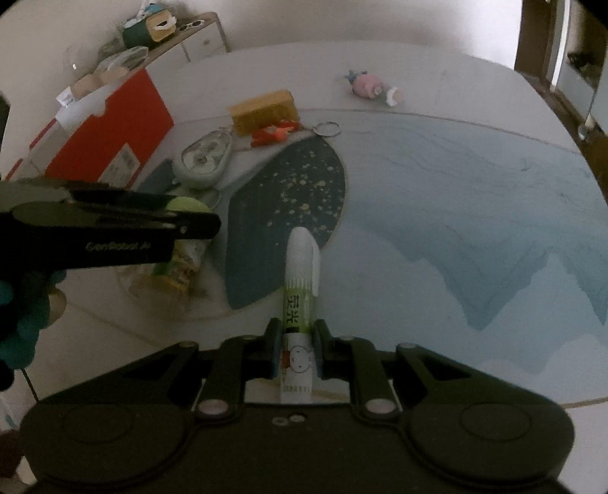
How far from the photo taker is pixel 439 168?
8.83 inches

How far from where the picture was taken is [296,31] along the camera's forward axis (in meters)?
0.907

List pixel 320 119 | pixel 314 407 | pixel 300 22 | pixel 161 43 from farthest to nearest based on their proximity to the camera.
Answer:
pixel 300 22
pixel 161 43
pixel 320 119
pixel 314 407

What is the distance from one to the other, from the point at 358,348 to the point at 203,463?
0.064m

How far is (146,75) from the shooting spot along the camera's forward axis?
0.281m

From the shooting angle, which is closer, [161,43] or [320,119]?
[320,119]

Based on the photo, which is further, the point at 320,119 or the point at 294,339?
the point at 320,119

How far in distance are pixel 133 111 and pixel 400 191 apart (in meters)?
0.328

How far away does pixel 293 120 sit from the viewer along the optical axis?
291mm

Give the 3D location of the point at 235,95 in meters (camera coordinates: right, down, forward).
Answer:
(-0.096, -0.248, 0.368)

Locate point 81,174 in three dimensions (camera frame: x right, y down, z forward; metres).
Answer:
(-0.231, -0.090, 0.225)

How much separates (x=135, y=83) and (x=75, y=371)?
34.4 centimetres

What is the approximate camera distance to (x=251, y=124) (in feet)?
0.935

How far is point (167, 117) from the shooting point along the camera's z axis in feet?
1.132

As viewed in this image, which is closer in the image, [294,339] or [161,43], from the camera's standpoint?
[294,339]

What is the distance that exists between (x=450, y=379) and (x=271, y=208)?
0.194 m

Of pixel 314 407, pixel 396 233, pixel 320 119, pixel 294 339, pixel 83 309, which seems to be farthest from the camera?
pixel 320 119

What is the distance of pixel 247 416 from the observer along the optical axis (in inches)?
2.11

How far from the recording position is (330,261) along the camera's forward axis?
19.8cm

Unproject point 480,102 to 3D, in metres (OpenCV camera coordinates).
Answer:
(0.239, -0.206, 0.271)

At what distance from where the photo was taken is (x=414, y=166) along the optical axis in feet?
0.757

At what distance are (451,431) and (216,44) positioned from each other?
4.476ft

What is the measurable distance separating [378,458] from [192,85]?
586mm
